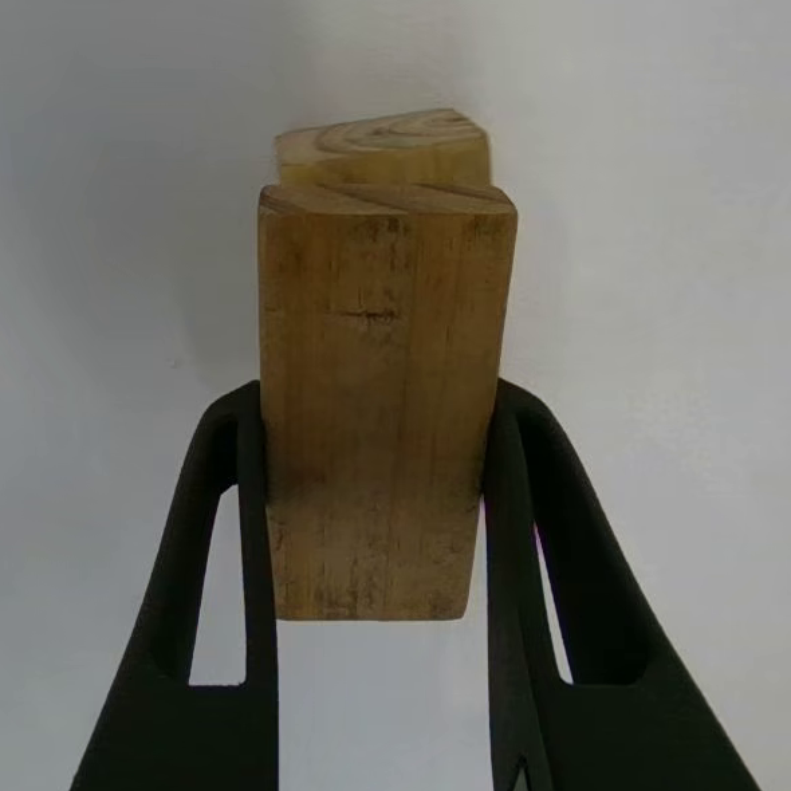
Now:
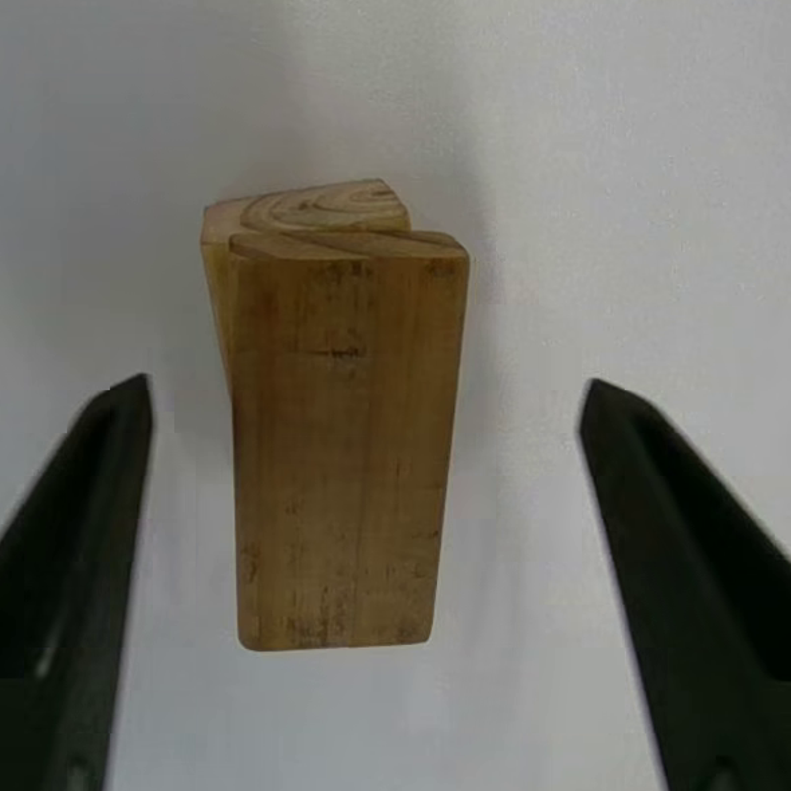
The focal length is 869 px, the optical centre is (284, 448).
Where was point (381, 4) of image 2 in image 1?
out of view
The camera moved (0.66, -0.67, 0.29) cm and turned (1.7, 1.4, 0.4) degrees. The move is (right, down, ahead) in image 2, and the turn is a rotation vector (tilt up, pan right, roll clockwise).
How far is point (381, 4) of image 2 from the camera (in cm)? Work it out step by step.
In image 1: out of view, so can't triangulate
Estimated depth ≈ 16.1 cm
